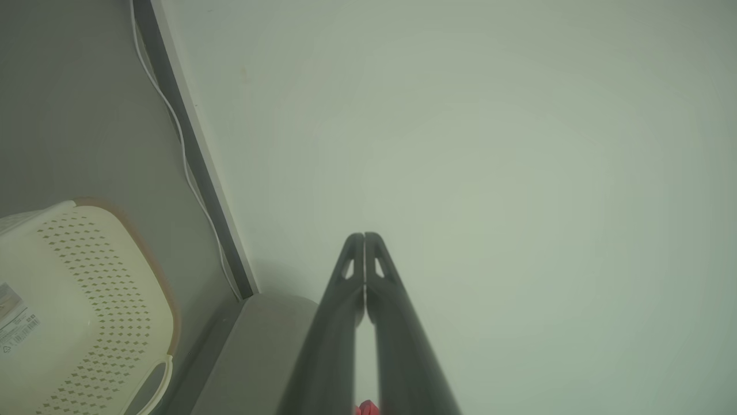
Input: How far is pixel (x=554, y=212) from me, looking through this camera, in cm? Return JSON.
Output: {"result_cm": 75.8}
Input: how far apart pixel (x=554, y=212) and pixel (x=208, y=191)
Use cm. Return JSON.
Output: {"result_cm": 95.7}
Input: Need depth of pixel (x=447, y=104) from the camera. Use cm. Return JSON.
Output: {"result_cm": 64.0}
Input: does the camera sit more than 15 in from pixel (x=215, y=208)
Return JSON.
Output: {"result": true}
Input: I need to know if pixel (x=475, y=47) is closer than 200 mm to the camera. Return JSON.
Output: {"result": false}
